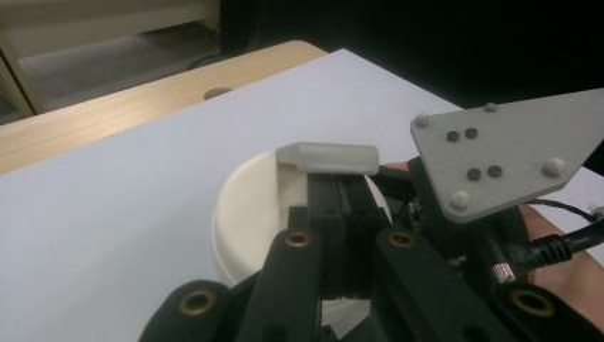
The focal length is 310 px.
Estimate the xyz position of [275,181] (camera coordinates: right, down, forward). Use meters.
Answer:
(-0.012, 0.005, 0.142)

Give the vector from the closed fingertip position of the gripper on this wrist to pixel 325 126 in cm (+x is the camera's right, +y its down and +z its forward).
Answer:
(1.9, -6.3, 26.9)

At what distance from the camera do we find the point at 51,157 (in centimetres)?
28.4

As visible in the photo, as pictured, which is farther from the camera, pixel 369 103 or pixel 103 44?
pixel 103 44

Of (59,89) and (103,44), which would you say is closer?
(59,89)

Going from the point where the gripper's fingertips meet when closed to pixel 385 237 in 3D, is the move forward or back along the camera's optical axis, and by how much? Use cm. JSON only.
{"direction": "back", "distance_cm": 4.0}

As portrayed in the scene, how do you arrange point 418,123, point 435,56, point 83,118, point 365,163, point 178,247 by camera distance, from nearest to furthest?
point 365,163 → point 418,123 → point 178,247 → point 83,118 → point 435,56

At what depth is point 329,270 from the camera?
0.253 feet

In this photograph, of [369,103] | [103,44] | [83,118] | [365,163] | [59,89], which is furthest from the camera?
[103,44]

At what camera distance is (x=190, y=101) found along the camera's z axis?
415 millimetres

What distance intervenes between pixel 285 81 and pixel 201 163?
0.638 ft

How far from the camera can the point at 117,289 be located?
21.3 centimetres

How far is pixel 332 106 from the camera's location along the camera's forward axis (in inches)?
16.44

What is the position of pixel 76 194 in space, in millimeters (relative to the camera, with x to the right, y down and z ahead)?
(-192, 20, 261)

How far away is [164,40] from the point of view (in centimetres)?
194.7

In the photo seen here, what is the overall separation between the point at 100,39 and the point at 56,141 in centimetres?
133.4

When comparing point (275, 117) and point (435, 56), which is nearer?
point (275, 117)

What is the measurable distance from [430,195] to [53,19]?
1.572m

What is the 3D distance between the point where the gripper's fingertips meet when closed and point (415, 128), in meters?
0.048

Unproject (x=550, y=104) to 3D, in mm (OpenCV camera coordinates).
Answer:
(99, -27, 122)

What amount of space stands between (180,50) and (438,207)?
2.080 m

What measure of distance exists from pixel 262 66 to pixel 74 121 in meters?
0.279

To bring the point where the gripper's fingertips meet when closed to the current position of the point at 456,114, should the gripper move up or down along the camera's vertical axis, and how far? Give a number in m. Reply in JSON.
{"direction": "up", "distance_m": 0.031}

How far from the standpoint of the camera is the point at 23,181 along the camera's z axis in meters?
0.262

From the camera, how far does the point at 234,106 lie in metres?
0.384

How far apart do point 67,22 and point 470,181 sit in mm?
1605

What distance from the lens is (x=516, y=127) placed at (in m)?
0.118
